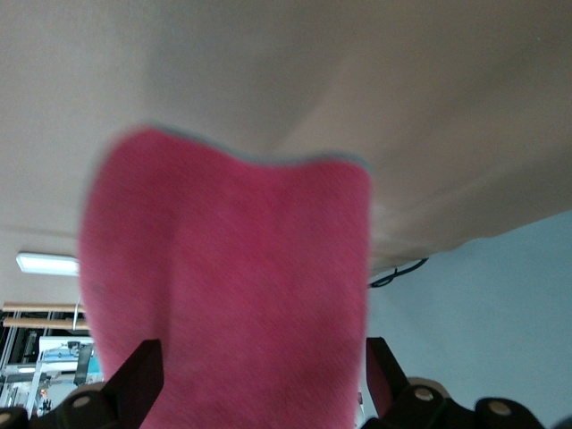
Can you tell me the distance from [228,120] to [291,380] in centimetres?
27.7

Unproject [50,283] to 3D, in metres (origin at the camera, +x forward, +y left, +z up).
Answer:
(0.869, 0.603, -0.172)

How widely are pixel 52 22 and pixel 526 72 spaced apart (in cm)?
40.8

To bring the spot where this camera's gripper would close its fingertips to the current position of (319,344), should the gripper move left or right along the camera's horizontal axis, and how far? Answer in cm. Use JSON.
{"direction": "right", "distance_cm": 2.6}

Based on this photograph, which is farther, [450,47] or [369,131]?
[369,131]

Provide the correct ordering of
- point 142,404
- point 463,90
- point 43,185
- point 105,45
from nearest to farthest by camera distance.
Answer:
point 142,404
point 105,45
point 463,90
point 43,185

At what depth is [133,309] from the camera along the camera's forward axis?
0.163 metres

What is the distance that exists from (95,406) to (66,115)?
334mm

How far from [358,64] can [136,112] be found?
0.725 feet

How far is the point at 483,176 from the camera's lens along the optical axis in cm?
50.3

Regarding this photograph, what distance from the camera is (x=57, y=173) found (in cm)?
43.7

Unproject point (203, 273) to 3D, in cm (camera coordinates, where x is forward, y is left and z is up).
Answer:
(17.0, 4.2, -2.8)

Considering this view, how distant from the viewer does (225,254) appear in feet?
0.571

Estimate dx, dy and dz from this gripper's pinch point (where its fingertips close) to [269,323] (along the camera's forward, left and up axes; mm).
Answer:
(5, -2, 7)

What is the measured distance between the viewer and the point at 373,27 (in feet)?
0.900

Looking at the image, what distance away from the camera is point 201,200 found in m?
0.178

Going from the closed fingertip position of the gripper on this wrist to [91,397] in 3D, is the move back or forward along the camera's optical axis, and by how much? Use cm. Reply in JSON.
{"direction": "back", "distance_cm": 5.9}

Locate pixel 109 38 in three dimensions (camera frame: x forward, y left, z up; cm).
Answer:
(27.1, 14.1, 14.0)

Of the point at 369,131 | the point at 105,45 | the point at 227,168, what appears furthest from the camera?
the point at 369,131

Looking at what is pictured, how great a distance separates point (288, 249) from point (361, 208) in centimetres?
4.2

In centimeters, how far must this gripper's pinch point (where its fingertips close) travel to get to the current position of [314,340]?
2.3

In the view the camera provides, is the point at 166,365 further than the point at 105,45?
No

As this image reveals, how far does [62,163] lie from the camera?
41.6cm

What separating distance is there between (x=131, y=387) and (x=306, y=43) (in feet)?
0.888

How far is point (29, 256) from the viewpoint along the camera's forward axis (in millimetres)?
678

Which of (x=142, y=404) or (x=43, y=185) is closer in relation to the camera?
(x=142, y=404)

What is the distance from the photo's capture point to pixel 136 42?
0.904 feet
